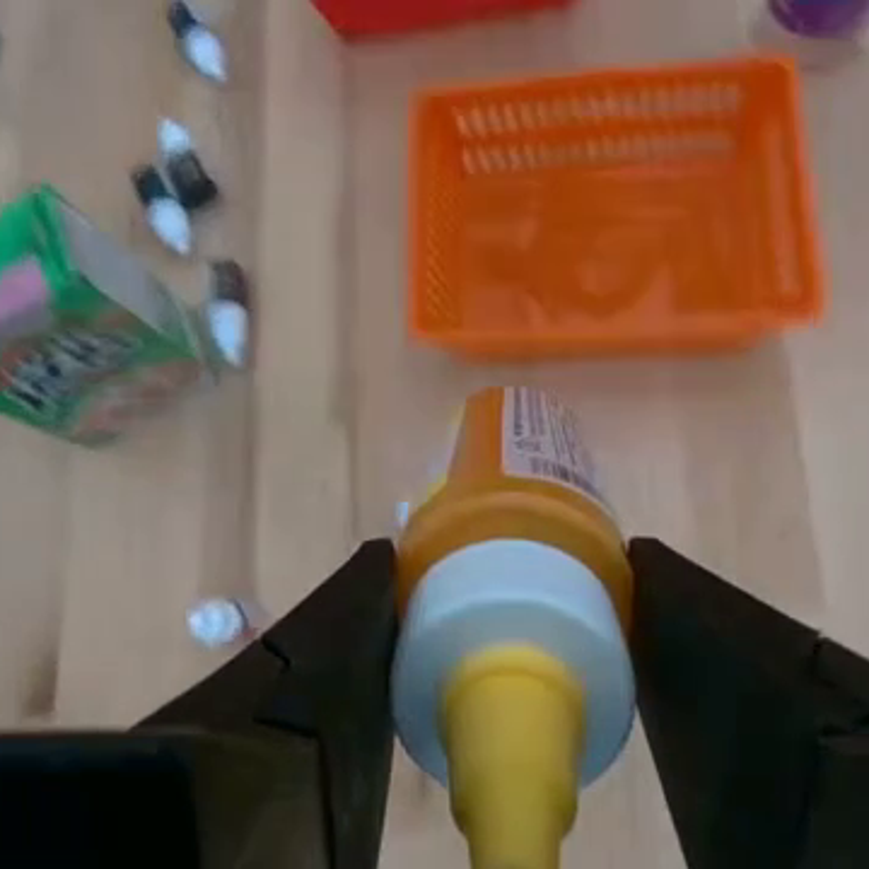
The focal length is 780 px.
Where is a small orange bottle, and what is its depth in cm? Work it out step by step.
Location: (510, 686)
Edges: (401, 628), (623, 628)
Apparent span = 623 - 401 = 222 px
Physical span: about 2.4 cm
Distance from the camera = focal length * physical span / apparent span = 780 * 2.4 / 222 = 8.4 cm
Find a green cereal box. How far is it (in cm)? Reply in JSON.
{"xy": [22, 315], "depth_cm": 26.4}
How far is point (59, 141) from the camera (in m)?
0.420
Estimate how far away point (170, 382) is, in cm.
34.8
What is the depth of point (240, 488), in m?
0.357
